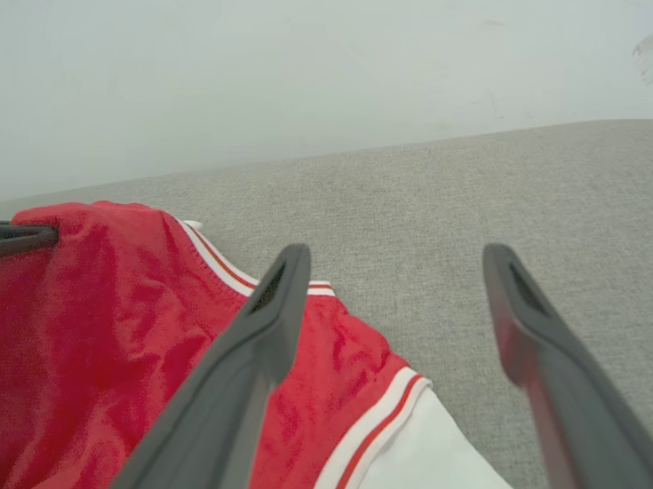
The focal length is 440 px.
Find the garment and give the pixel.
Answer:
(73, 335)

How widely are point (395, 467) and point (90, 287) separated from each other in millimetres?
184

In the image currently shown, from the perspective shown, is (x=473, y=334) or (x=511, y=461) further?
(x=473, y=334)

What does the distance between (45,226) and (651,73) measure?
66.5 cm

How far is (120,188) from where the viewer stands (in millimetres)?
482

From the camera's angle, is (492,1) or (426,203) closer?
(426,203)

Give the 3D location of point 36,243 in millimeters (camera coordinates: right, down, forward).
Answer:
(-144, -1, 236)

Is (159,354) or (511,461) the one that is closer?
(511,461)

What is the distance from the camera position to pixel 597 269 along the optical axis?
0.242 m

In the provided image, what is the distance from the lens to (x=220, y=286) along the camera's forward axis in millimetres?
289

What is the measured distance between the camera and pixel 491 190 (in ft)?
1.067

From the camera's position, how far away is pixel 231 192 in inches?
16.25

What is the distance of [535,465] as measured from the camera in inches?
6.82

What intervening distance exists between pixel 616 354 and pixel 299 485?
0.163 meters

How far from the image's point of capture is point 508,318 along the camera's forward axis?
0.082 m

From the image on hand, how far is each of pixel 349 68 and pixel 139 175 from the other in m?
0.356

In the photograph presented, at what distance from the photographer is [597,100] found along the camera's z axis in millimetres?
536

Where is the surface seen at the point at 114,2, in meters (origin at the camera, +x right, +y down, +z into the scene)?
(-0.254, -0.292, 0.543)
